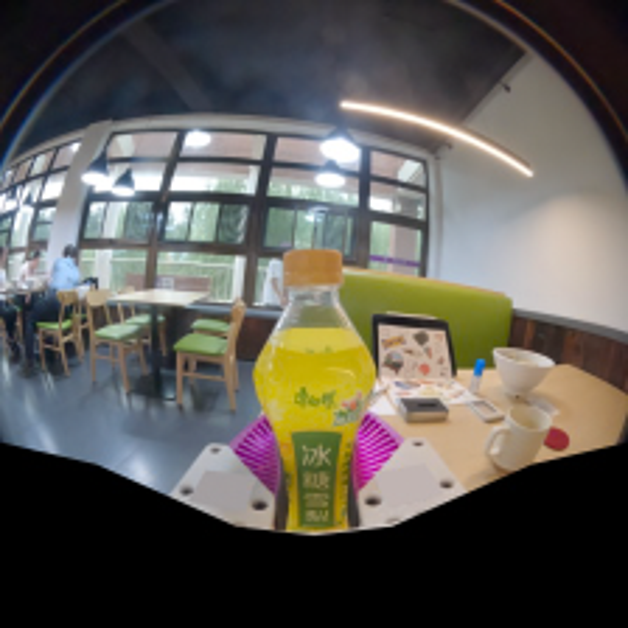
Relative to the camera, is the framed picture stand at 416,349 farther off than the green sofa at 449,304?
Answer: no
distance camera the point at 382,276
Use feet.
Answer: 4 feet
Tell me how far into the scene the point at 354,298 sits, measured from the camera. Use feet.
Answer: 4 feet
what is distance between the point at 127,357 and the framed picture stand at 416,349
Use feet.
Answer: 10 feet
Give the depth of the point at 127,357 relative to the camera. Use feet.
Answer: 7 feet
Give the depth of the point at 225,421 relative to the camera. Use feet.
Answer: 5 feet
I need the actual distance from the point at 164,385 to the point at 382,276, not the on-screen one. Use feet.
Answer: 7 feet
